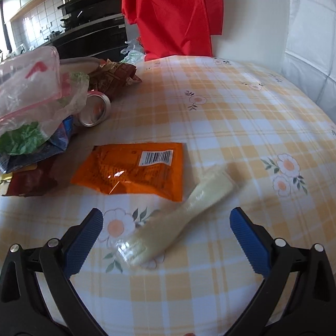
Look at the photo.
between the orange snack packet at (135,170) and the spot at pixel (129,139) which is further from camera
Answer: the spot at pixel (129,139)
Checking: how far is the can at (96,108) from my camera right now? A rough figure will do.
Answer: 0.21 m
How far away does the checked tablecloth at (244,116) sit from the point where this was shot? A rough figure will do.
Answer: 0.22 m
depth of the spot at pixel (255,160)
A rough figure will do.
Answer: 0.17 m
